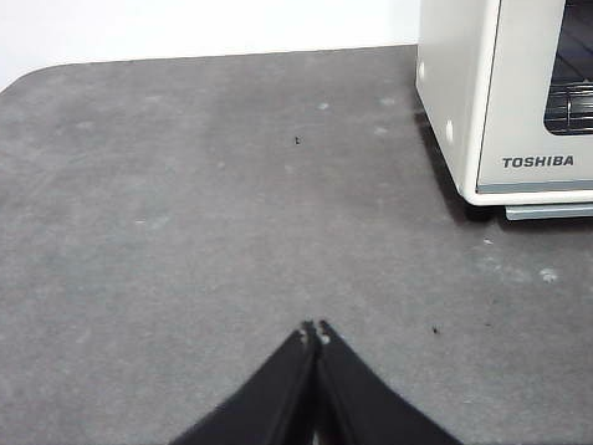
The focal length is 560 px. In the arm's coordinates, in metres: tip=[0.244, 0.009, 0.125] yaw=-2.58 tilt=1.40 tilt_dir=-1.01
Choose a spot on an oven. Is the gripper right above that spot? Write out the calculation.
Oven: pixel (553, 65)
Where the gripper would land: below the image
Offset right in the image ≈ 0.129 m
Offset up in the image ≈ 0.214 m
Image right, in the arm's axes = (cos(yaw), sin(yaw)) = (cos(-2.58), sin(-2.58)) = (-0.846, -0.533)
Image up, in the arm's axes = (-sin(yaw), cos(yaw)) = (0.533, -0.846)
Move = offset right × image right + offset up × image up = 0.129 × (-0.846, -0.533) + 0.214 × (0.533, -0.846) = (0.005, -0.250) m
New position = tip + move = (0.244, 0.009) + (0.005, -0.250) = (0.249, -0.241) m
Length of the move = √(0.005² + (-0.250)²) = 0.250 m
Lined up (within 0.02 m)? 0.250 ≥ 0.02, so no
